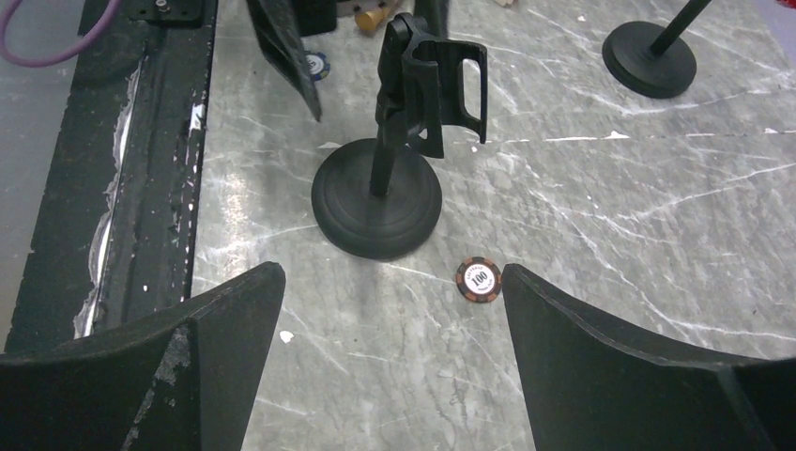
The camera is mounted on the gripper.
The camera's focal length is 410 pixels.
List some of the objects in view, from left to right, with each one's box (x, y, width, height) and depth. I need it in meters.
poker chip: [455, 257, 47, 46], 0.346 m
black microphone stand: [603, 0, 109, 99], 0.464 m

